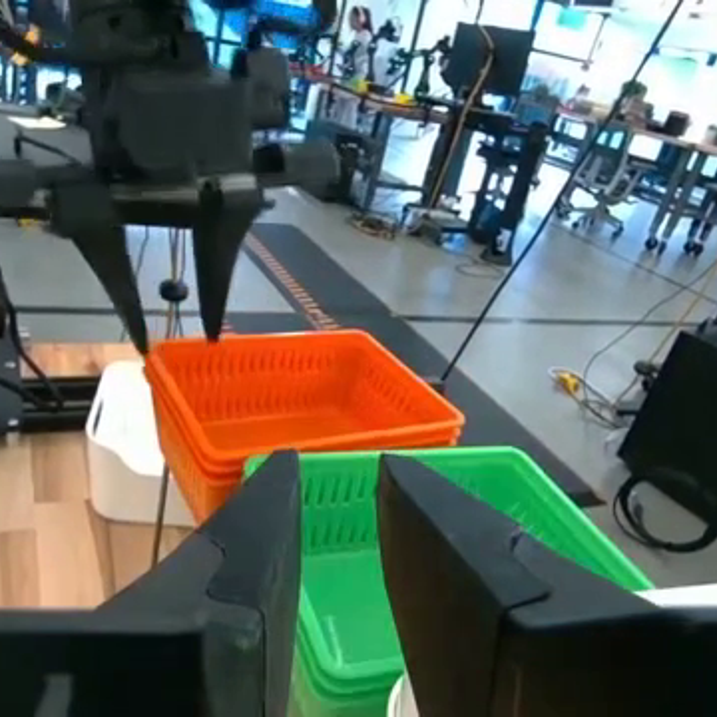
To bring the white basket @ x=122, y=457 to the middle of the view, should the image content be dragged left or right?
Right
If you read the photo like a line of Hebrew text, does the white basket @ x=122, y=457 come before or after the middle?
After
